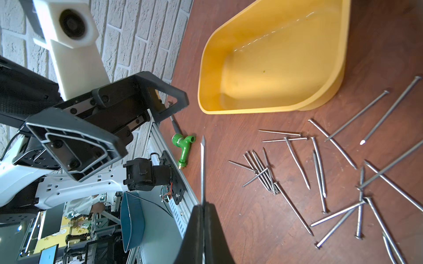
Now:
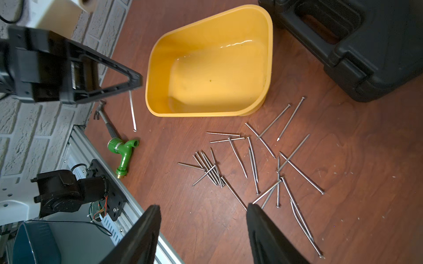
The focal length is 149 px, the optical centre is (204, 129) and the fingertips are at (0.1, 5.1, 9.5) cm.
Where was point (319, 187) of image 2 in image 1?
out of view
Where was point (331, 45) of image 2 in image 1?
out of view
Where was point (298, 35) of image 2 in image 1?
out of view
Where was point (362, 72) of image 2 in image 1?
out of view
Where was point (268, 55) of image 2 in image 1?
[342, 25]
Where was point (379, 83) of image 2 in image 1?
out of view
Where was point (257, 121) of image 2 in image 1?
[327, 116]
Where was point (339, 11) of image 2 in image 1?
out of view
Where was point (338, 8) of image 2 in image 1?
out of view
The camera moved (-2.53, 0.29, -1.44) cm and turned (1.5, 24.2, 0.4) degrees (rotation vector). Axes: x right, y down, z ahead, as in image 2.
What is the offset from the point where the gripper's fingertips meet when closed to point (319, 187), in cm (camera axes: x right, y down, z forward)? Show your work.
Match in image 1: out of view, so can't triangulate
Depth by eye: about 21.1 cm
Right of the camera: about 16.4 cm
Down from the camera: about 7.7 cm
Offset = (right, down, depth) - fingertips = (16.4, 7.7, 21.1) - (0.1, 5.1, 9.5) = (16.3, 2.6, 11.6) cm
Between the fingers? no
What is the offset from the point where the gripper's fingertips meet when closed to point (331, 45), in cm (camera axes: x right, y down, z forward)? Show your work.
Match in image 1: out of view, so can't triangulate
Depth by eye: about 17.6 cm
Right of the camera: about 15.2 cm
Down from the camera: about -9.3 cm
Offset = (right, down, depth) - fingertips = (15.2, -9.3, 17.6) - (0.1, 5.1, 9.5) = (15.1, -14.4, 8.1) cm
Between the fingers? no
